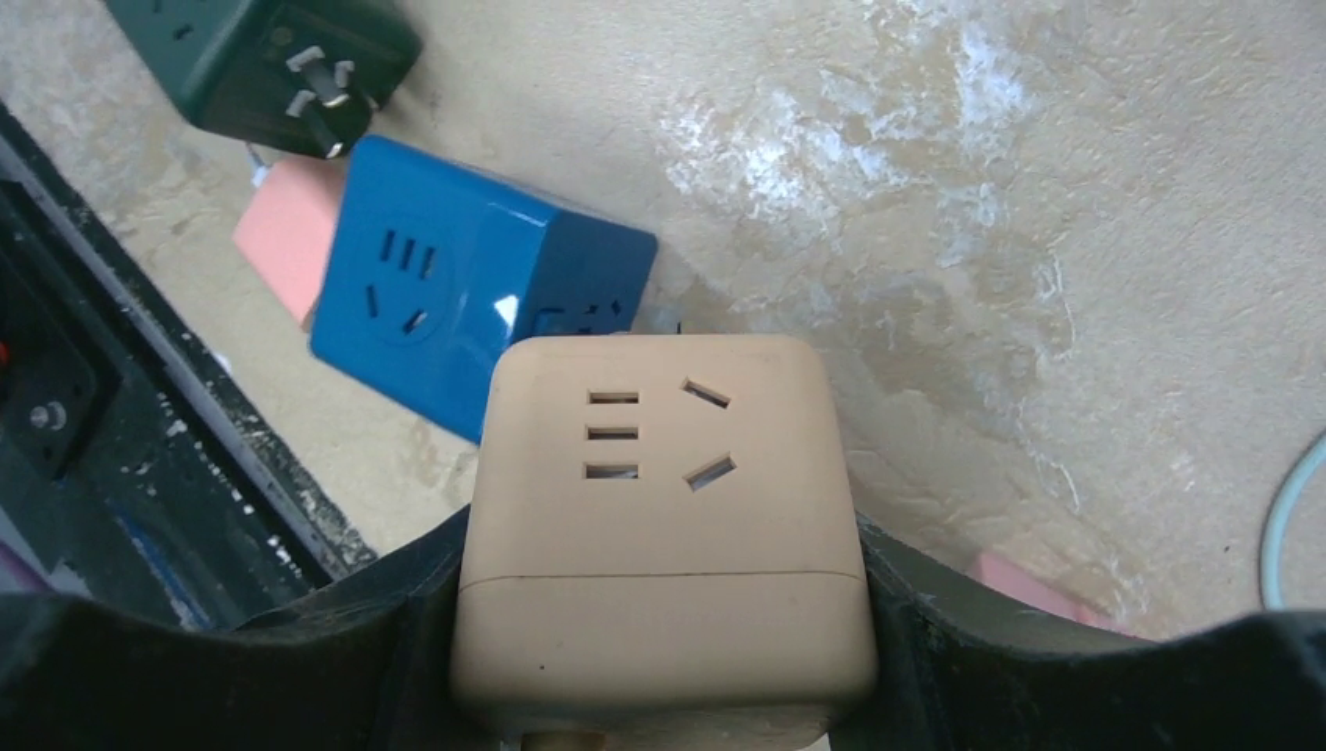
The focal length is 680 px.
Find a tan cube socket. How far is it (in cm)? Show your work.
Location: (665, 501)
Opposite edges: (466, 539), (858, 543)
Size in pixels = sqrt((858 - 466)^2 + (543 - 539)^2) = 392 px
Physical size ≈ 5.4 cm
Depth = focal length * physical size / size in pixels = 680 * 5.4 / 392 = 9.4 cm
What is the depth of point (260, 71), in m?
0.186
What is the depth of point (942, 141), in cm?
16.8
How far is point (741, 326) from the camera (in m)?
0.192
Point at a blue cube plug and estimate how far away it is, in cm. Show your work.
Location: (454, 305)
Opposite edges: (427, 419), (511, 185)
Size in pixels = sqrt((511 - 427)^2 + (419 - 185)^2) = 249 px
Physical size ≈ 5.8 cm
Depth = focal length * physical size / size in pixels = 680 * 5.8 / 249 = 15.8 cm
